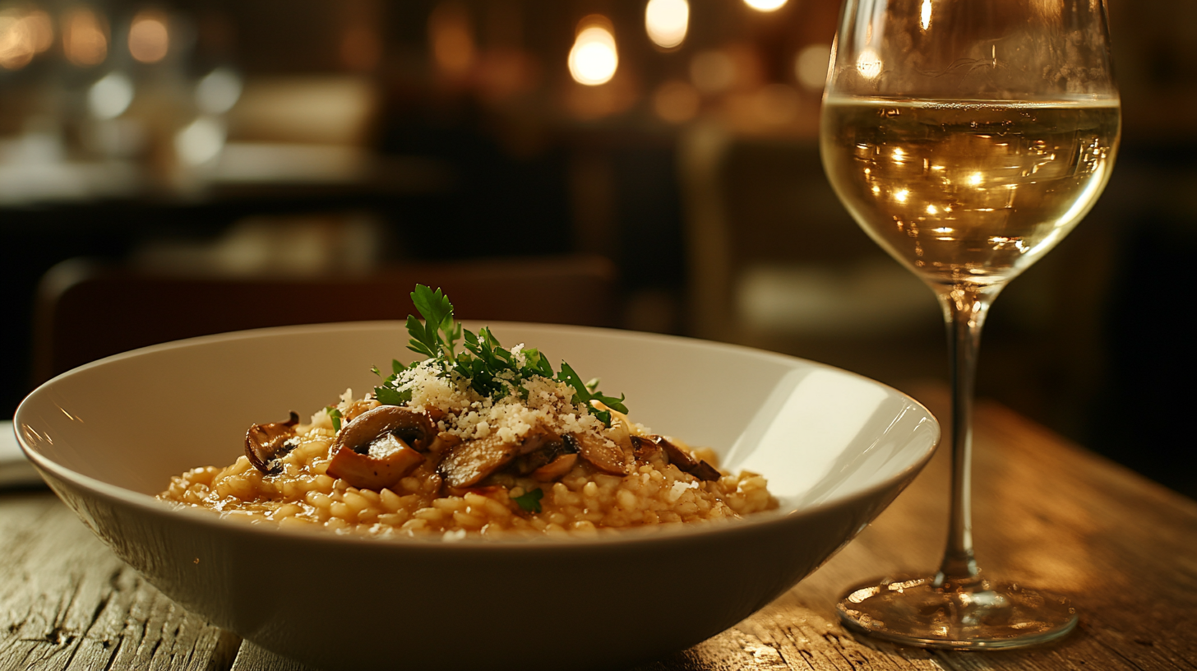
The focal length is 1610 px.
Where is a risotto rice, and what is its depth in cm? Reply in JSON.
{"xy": [470, 459], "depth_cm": 44.3}
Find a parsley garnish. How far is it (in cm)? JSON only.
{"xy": [480, 361], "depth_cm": 48.2}
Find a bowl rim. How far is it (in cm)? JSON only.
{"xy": [466, 543], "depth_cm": 35.3}
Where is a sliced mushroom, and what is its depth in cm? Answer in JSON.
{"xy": [488, 456], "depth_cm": 43.8}
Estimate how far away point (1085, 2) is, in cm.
47.0
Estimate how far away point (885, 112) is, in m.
0.481
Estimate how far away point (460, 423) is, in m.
0.455
